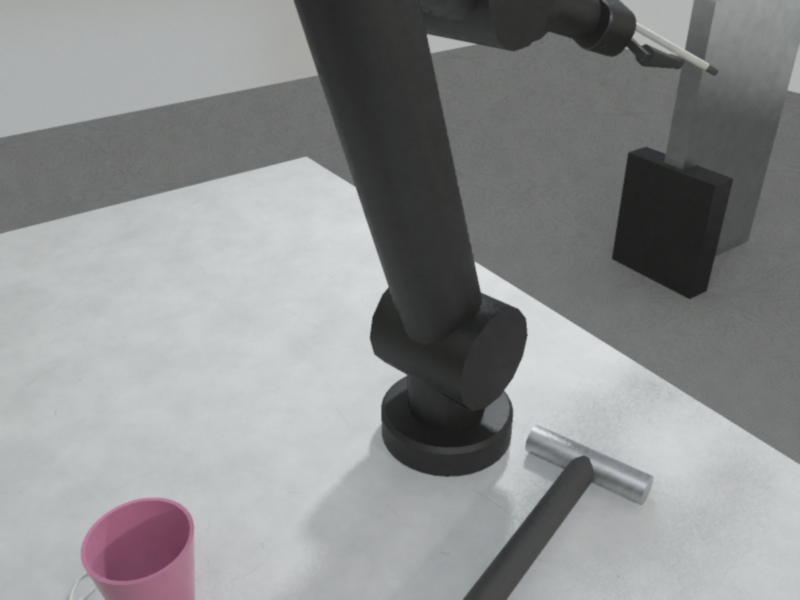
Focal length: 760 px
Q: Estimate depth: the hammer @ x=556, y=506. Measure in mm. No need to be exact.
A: 614
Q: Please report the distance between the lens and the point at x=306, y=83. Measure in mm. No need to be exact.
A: 4973
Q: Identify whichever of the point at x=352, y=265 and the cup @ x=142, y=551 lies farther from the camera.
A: point at x=352, y=265
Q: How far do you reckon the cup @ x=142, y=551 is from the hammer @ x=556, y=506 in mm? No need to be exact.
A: 325
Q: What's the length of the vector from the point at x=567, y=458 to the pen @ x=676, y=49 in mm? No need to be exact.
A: 427
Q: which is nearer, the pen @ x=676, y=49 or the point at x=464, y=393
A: point at x=464, y=393
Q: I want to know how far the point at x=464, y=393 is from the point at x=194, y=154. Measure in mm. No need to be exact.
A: 3589
